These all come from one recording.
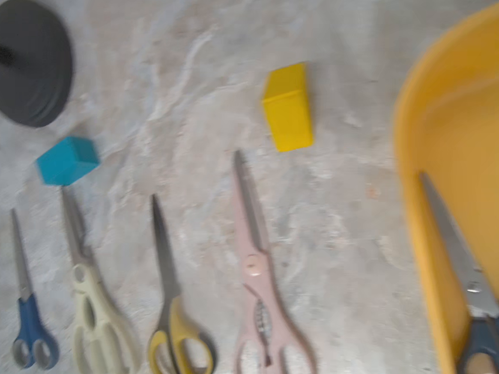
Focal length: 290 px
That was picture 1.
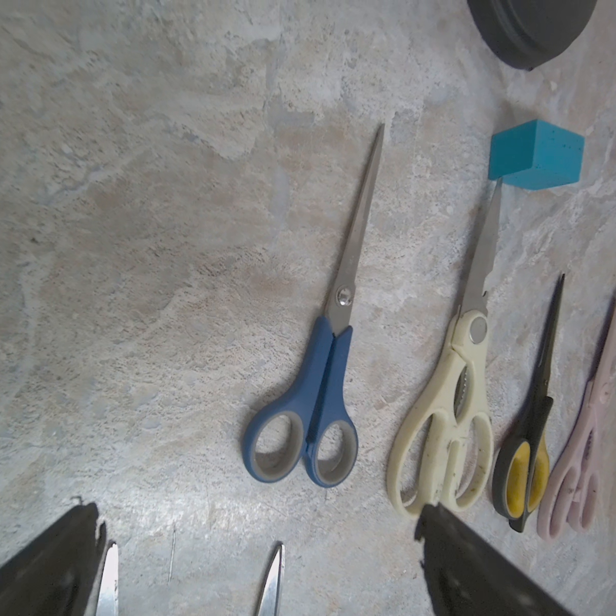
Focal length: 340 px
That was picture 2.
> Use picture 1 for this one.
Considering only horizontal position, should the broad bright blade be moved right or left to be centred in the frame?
left
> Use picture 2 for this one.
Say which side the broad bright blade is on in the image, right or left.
right
